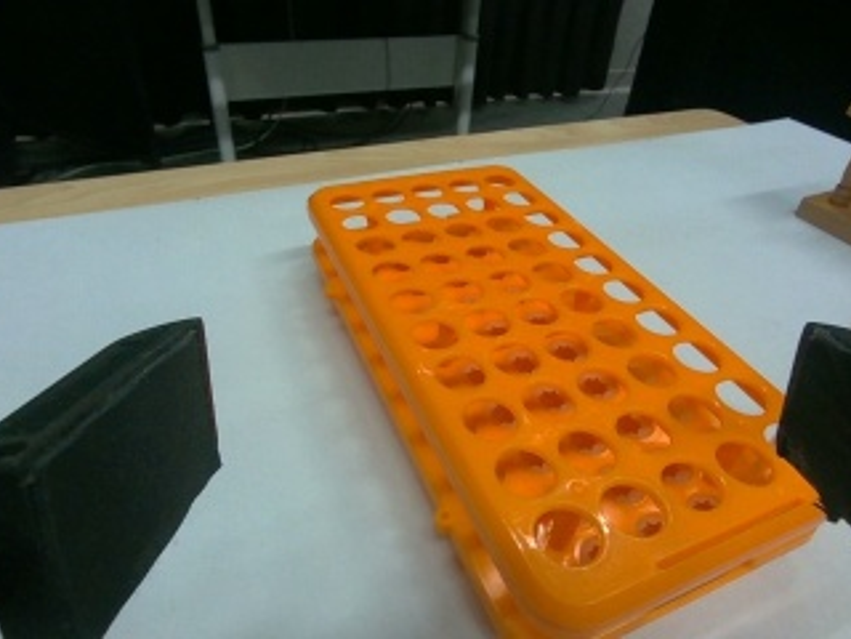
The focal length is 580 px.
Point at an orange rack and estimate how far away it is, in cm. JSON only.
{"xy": [583, 416], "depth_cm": 19.2}
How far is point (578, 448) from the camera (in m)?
0.19
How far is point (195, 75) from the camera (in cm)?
188.7
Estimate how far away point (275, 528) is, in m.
0.21
